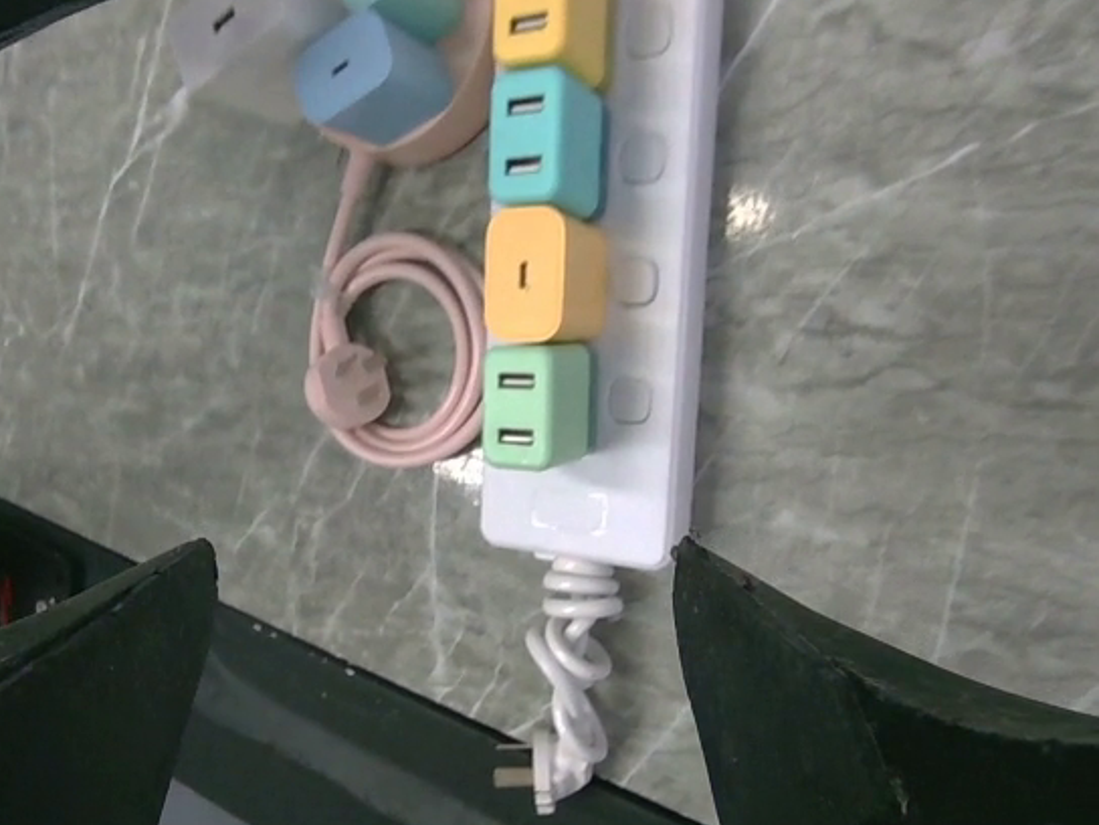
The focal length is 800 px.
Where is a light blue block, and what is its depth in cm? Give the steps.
Position in the image: (548, 118)
Opposite edges: (547, 67), (547, 203)
Apparent size = 203 - 67 = 136 px
True size ≈ 4.0 cm
Distance from the camera = focal length × true size / apparent size = 800 × 4.0 / 136 = 23.5 cm
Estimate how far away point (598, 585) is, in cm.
30.8
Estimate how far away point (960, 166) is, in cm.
25.3
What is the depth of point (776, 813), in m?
0.097
